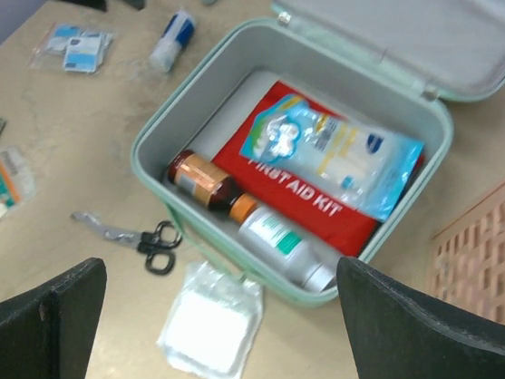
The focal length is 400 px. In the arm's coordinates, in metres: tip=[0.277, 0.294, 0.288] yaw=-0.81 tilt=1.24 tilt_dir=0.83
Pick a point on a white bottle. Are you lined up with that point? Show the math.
White bottle: at (283, 247)
Spot straight below the gripper: (276, 326)
Gap right in the picture ≈ 0.013 m
Gap up in the picture ≈ 0.069 m
Picture right, in the arm's axes = (cos(yaw), sin(yaw)) = (cos(-0.81), sin(-0.81)) = (0.689, -0.724)
Picture up, in the arm's axes = (-sin(yaw), cos(yaw)) = (0.724, 0.689)
Move = gap right · picture right + gap up · picture up = 0.013 · (0.689, -0.724) + 0.069 · (0.724, 0.689) = (0.059, 0.038) m
Goal = tip + move = (0.277, 0.294) + (0.059, 0.038) = (0.336, 0.332) m
Length of the move = √(0.059² + 0.038²) = 0.070 m
Lined up (within 0.02 m)? 0.070 ≥ 0.02, so no
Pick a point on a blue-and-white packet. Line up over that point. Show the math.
Blue-and-white packet: at (333, 150)
Spot straight below the gripper: (276, 326)
Gap right in the picture ≈ 0.069 m
Gap up in the picture ≈ 0.174 m
Picture right, in the arm's axes = (cos(yaw), sin(yaw)) = (cos(-0.81), sin(-0.81)) = (0.689, -0.724)
Picture up, in the arm's axes = (-sin(yaw), cos(yaw)) = (0.724, 0.689)
Move = gap right · picture right + gap up · picture up = 0.069 · (0.689, -0.724) + 0.174 · (0.724, 0.689) = (0.174, 0.070) m
Goal = tip + move = (0.277, 0.294) + (0.174, 0.070) = (0.451, 0.364) m
Length of the move = √(0.174² + 0.070²) = 0.188 m
Lined up already (within 0.02 m)? 0.188 ≥ 0.02, so no
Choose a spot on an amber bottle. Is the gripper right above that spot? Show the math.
Amber bottle: at (200, 179)
Spot straight below the gripper: (276, 326)
Gap right in the picture ≈ -0.069 m
Gap up in the picture ≈ 0.147 m
Picture right, in the arm's axes = (cos(yaw), sin(yaw)) = (cos(-0.81), sin(-0.81)) = (0.689, -0.724)
Picture up, in the arm's axes = (-sin(yaw), cos(yaw)) = (0.724, 0.689)
Move = gap right · picture right + gap up · picture up = -0.069 · (0.689, -0.724) + 0.147 · (0.724, 0.689) = (0.059, 0.151) m
Goal = tip + move = (0.277, 0.294) + (0.059, 0.151) = (0.336, 0.445) m
Length of the move = √(0.059² + 0.151²) = 0.162 m
Lined up (within 0.02 m)? 0.162 ≥ 0.02, so no
